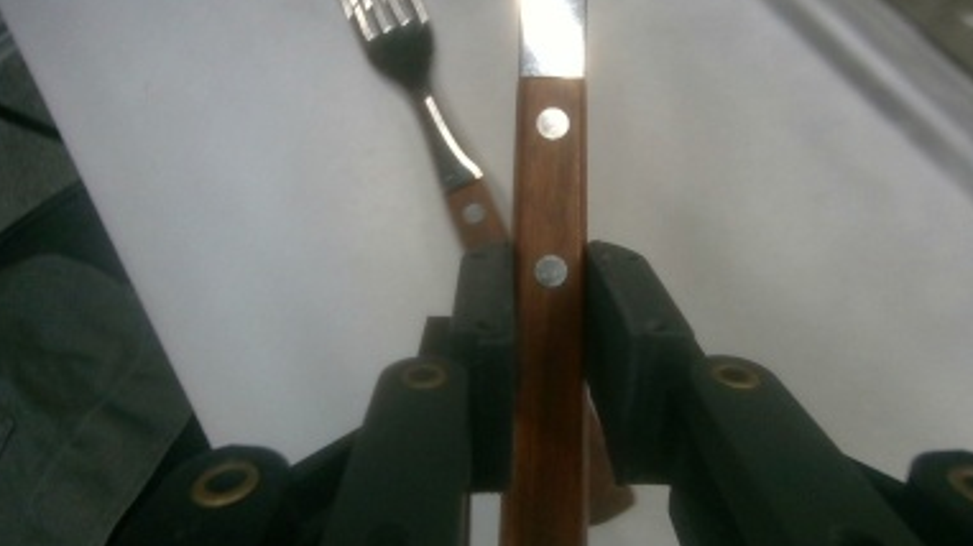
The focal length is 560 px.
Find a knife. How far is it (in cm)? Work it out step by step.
Pixel: (547, 182)
Edges: (514, 247), (583, 247)
Apparent span = 583 − 514 = 69 px
Physical span ≈ 1.1 cm
Distance from the camera = focal length × physical span ÷ apparent span = 560 × 1.1 ÷ 69 = 8.9 cm
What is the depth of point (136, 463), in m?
0.20
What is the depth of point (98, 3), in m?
0.21
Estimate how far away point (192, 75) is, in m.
0.20
